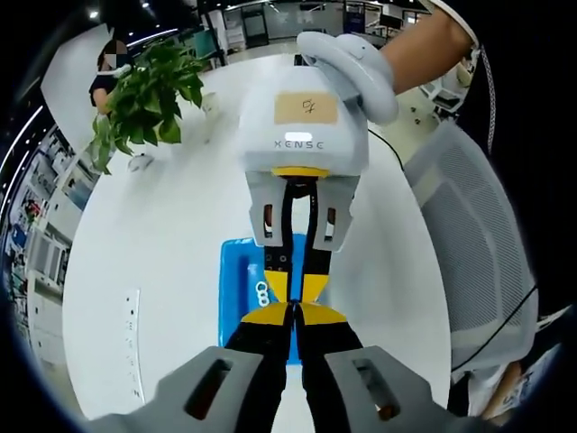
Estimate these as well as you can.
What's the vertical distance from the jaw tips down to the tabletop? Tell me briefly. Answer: The drop is 154 millimetres.
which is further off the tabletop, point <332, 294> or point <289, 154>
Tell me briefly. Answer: It's point <289, 154>.
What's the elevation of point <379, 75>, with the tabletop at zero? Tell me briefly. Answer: Its height is 260 millimetres.
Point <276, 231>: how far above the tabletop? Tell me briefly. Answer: Its height is 151 millimetres.
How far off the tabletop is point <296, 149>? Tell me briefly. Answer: Its height is 236 millimetres.
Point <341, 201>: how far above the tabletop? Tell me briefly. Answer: Its height is 166 millimetres.
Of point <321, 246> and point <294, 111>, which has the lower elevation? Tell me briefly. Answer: Point <321, 246> is lower.
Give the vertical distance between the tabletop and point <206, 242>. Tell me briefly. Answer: Its height is 0 millimetres.
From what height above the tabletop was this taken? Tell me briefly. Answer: The camera is at 283 millimetres.
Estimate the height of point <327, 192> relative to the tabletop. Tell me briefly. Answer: It's 171 millimetres up.
